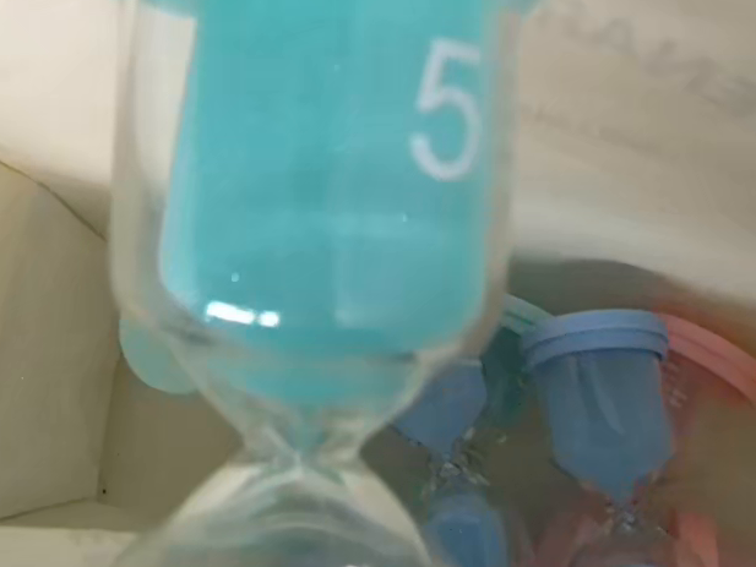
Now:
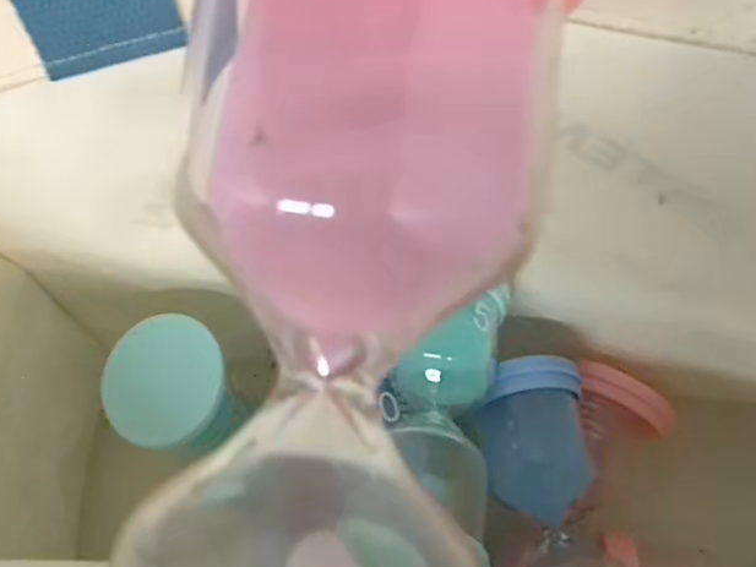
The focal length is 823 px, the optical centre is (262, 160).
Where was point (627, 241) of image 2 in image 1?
[747, 196]
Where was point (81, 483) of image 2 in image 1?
[105, 409]
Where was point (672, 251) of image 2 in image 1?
out of view
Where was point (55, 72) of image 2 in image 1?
out of view
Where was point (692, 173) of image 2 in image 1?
out of view
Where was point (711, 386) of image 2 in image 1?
out of view
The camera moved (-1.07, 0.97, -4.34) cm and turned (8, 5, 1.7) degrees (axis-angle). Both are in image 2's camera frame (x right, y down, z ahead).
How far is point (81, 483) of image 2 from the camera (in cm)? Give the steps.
Match in image 1: (105, 409)
Lens distortion: small, but non-square pixels can throw off triangulation
Depth ≈ 36.1 cm
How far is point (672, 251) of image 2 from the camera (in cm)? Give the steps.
Match in image 1: out of view, so can't triangulate
Depth ≈ 23.5 cm
